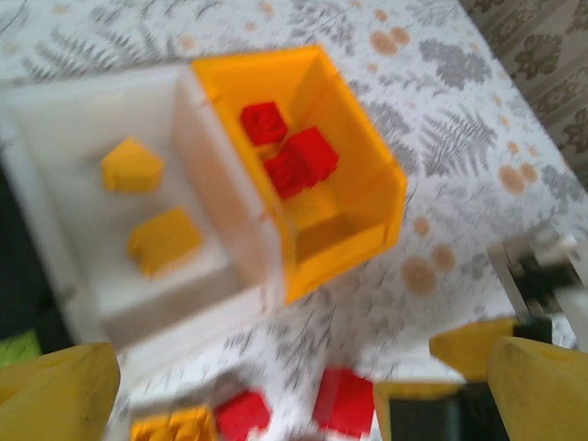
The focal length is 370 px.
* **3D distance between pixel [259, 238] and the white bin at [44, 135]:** 152 millimetres
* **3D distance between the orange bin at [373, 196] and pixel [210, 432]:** 214 millimetres
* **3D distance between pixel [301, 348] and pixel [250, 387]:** 48 millimetres
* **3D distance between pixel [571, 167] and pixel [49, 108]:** 687 millimetres
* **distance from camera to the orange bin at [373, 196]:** 319 millimetres
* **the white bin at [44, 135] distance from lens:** 236 millimetres
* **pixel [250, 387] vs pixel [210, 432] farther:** pixel [250, 387]
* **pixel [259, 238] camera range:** 242 millimetres
